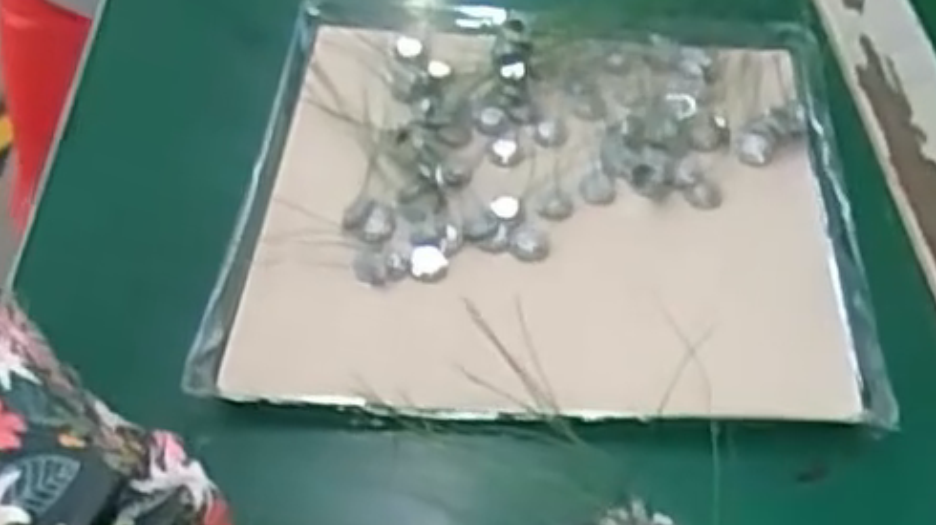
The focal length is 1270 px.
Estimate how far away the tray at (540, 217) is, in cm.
44.0
